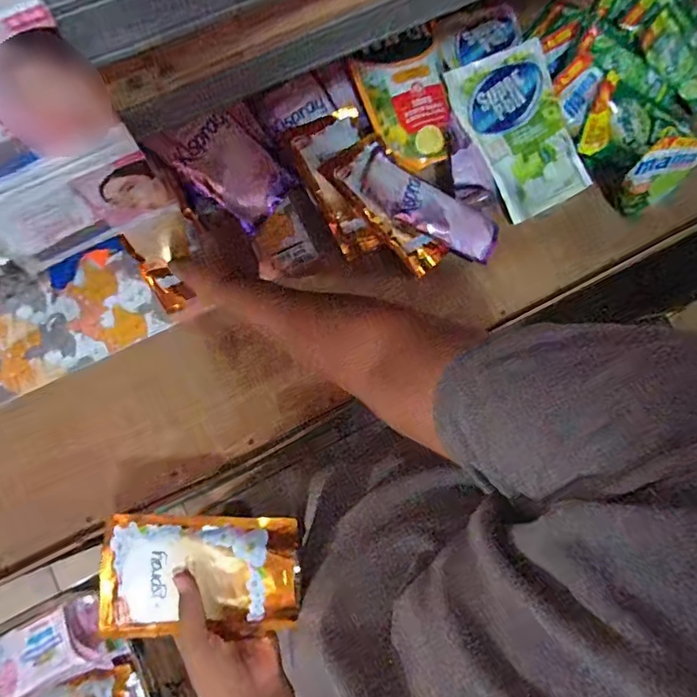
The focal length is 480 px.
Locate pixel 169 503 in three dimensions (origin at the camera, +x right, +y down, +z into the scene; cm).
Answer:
(-23.3, 20.2, 62.8)

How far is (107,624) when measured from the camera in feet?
1.535

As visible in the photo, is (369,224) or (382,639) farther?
(369,224)

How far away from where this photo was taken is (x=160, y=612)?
17.74 inches

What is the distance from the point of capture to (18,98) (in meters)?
0.220

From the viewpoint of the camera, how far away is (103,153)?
10.60 inches

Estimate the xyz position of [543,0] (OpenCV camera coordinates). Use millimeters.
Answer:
(317, -565, 783)

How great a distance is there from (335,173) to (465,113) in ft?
0.682

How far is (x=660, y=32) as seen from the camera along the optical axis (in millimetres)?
705

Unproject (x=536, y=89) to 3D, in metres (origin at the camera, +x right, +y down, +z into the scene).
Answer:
(0.260, -0.357, 0.664)

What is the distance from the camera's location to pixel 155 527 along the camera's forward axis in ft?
1.535

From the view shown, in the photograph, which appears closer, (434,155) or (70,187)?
(70,187)

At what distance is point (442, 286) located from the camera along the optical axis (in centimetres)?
65.0

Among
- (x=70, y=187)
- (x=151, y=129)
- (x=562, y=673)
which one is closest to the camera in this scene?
(x=562, y=673)

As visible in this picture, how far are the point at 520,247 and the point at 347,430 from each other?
1.168 feet

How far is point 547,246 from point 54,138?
2.049ft

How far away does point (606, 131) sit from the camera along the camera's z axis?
0.682m

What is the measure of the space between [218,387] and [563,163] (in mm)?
560

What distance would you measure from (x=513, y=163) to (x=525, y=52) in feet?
0.514

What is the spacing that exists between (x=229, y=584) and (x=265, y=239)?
432 mm

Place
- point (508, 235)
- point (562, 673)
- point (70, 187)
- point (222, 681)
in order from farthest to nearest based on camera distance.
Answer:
point (508, 235), point (222, 681), point (70, 187), point (562, 673)

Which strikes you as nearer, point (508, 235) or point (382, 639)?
point (382, 639)

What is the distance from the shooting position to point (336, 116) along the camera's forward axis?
2.247ft
